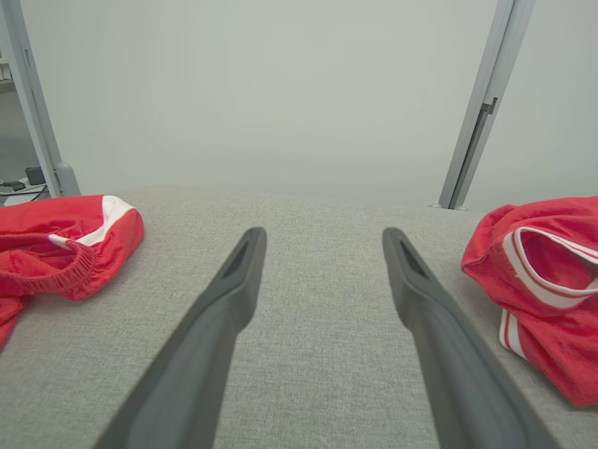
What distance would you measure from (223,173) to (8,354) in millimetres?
602

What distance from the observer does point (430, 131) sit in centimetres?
65.1

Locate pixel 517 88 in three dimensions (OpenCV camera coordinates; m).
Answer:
(0.459, -0.287, 0.579)

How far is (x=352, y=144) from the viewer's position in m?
0.694

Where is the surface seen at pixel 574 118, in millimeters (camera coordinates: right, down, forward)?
(599, -231, 584)

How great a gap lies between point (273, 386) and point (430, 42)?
65.6 centimetres

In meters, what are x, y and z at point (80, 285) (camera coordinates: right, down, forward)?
(-0.168, 0.047, 0.251)

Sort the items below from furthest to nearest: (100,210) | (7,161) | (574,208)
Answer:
(7,161)
(100,210)
(574,208)

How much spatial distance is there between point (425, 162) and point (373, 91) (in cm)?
20.4

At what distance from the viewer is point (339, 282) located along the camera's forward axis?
284 mm

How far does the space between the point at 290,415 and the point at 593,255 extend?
225 millimetres

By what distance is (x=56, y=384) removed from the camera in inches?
8.08

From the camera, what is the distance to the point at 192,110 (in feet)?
2.339

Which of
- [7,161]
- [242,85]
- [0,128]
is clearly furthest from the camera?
[0,128]

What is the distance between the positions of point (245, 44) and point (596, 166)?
0.836 meters

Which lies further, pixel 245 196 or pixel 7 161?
pixel 7 161

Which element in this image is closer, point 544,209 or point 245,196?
point 544,209

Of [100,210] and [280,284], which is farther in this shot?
[100,210]

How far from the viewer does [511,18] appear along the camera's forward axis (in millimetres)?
524

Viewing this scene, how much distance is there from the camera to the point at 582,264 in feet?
0.631

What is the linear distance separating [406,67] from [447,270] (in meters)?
0.480

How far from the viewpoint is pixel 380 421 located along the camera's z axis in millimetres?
183

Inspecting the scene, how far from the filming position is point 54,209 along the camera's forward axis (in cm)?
32.6
